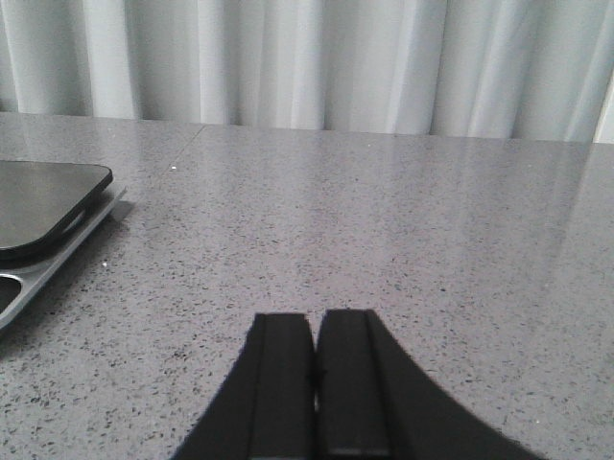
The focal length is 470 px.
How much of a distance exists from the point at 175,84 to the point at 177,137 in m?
0.129

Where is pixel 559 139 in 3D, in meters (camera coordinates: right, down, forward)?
(0.378, -0.118, 0.704)

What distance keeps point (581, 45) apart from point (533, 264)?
456 mm

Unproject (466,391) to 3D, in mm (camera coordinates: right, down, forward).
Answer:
(78, 83, 230)

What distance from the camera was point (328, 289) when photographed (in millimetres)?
304

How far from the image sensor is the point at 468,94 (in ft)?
2.238

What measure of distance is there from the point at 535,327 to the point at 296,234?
17.7 centimetres

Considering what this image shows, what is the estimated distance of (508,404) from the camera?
22.3 centimetres

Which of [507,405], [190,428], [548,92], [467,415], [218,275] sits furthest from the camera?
[548,92]

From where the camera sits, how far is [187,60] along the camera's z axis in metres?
0.675

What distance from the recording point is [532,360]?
9.93 inches

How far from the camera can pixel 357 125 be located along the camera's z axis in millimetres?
701

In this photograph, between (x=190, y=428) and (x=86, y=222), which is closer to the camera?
(x=190, y=428)

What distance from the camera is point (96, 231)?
1.179ft

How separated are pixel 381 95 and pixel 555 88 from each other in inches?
9.79

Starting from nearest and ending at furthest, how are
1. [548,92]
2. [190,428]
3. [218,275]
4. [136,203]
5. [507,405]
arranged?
[190,428] → [507,405] → [218,275] → [136,203] → [548,92]

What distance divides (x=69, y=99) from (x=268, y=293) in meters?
0.567

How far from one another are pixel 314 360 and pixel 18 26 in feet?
2.381

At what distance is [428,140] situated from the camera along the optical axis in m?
0.656

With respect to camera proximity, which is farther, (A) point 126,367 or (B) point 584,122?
(B) point 584,122

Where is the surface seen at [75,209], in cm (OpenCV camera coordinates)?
(-15.0, -0.6, 31.2)

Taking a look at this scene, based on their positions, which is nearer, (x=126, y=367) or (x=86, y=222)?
(x=126, y=367)

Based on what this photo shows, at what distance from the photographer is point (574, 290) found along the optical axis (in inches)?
12.50
